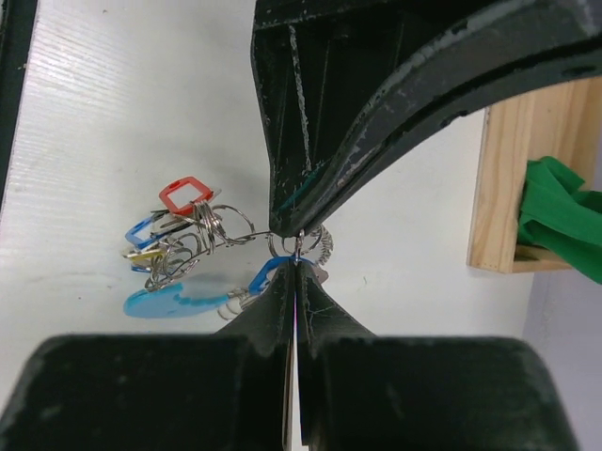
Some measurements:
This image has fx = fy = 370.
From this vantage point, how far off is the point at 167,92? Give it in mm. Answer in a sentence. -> The camera is separated from the point at 167,92 by 255 millimeters.
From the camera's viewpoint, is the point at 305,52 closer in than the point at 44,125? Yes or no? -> yes
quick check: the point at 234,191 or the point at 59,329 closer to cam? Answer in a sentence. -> Looking at the point at 234,191 and the point at 59,329, what sits nearer the lens is the point at 59,329.
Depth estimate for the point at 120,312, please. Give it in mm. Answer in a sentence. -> Along the camera's viewing axis, the point at 120,312 is 255 millimeters out.
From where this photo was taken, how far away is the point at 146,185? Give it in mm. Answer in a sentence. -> The point at 146,185 has a depth from the camera of 255 millimeters.
